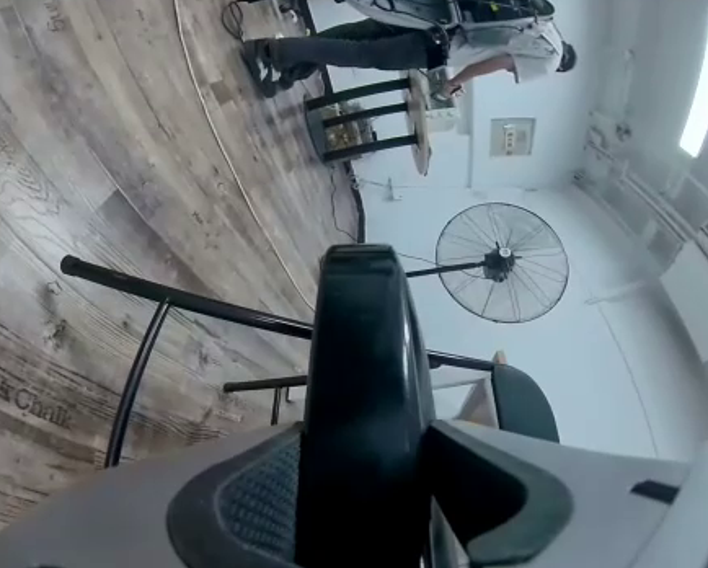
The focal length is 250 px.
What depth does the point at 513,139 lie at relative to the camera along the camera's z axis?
91.87 inches

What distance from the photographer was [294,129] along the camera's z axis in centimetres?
124.4

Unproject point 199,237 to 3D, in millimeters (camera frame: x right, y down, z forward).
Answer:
(-384, -120, 568)

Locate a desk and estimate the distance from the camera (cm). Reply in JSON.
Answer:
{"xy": [421, 123], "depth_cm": 148.4}

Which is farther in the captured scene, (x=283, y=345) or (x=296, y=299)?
(x=296, y=299)

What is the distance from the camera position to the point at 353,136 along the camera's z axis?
2.284 metres

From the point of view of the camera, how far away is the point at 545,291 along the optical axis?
4.048 feet

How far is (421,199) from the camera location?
10.068 feet

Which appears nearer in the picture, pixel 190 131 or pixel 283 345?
pixel 190 131

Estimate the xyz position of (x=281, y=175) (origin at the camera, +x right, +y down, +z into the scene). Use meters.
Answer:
(-0.327, -0.488, 1.060)

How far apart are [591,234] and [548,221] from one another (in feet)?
1.853

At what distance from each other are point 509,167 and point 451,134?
872 mm

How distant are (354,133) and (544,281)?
83.58 inches

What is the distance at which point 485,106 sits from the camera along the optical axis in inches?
84.13

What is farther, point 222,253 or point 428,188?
point 428,188

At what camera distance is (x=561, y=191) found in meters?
2.662

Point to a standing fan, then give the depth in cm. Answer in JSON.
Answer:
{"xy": [503, 260], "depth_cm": 129.7}

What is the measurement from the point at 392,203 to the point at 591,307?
255.3 cm

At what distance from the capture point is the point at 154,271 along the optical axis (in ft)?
1.414
